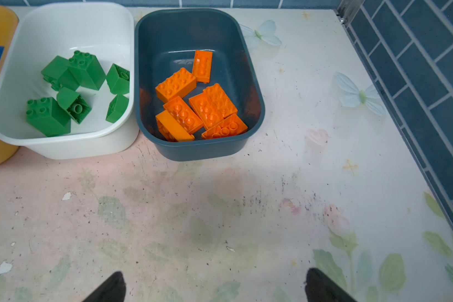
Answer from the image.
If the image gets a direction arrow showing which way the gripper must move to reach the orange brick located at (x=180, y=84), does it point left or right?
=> left
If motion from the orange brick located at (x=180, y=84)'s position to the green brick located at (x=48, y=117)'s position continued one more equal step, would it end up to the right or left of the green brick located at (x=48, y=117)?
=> left
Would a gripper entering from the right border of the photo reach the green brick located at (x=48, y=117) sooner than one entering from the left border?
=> no
